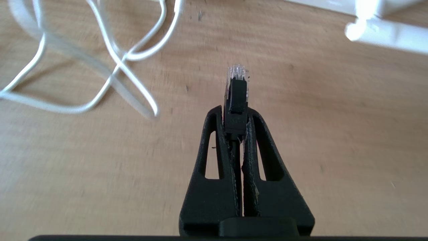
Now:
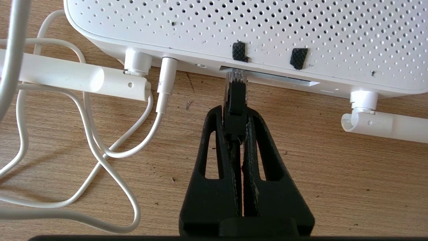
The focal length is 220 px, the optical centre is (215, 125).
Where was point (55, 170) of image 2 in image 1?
[72, 76]
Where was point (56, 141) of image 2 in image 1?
[71, 48]
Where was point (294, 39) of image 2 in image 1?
out of view
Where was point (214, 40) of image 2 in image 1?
out of view
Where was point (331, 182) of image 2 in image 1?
[332, 97]
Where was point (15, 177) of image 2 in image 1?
[33, 84]
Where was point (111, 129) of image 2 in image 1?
[126, 37]
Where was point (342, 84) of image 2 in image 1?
out of view
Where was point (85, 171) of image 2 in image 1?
[101, 78]
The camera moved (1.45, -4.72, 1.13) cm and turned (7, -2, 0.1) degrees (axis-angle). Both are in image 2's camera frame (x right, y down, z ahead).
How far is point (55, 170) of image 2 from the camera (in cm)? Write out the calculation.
Same point in image 1: (72, 76)
Lens distortion: small
Without the rotation = (72, 76) rotated by (-7, 2, -0.1) degrees = (85, 105)
Shift in y = 105 − 170 = -65 px
Pixels from centre = 105 − 125 = -20 px
Depth = (focal length × move down − pixels from centre × move ahead) ÷ shift = (220 × (-4.72) − (-20) × 1.13) ÷ (-65) = (-1038.4 − (-22.6)) ÷ (-65) = -1015.8 ÷ (-65) = 15.6 cm
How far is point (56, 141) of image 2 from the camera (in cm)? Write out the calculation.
Same point in image 1: (71, 48)
Lens distortion: small
Without the rotation = (71, 48) rotated by (-7, 2, -0.1) degrees = (86, 79)
Shift in y = 79 − 141 = -62 px
Pixels from centre = 79 − 125 = -46 px
Depth = (focal length × move down − pixels from centre × move ahead) ÷ shift = (220 × (-4.72) − (-46) × 1.13) ÷ (-62) = (-1038.4 − (-51.98)) ÷ (-62) = -986.42 ÷ (-62) = 15.9 cm
